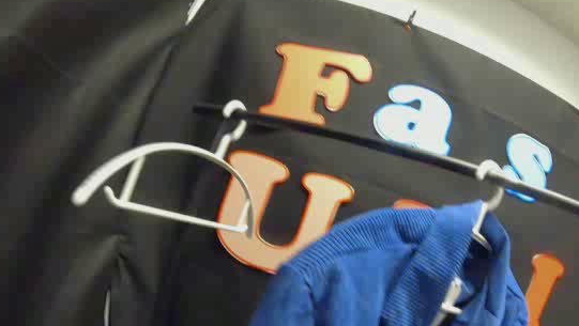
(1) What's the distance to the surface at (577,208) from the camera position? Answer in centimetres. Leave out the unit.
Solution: 28.8
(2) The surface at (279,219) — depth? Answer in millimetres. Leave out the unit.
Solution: 808
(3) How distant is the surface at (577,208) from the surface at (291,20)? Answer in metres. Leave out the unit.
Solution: 0.945
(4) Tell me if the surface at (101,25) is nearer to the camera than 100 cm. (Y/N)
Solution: Y
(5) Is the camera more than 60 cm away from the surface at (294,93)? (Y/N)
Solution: Y
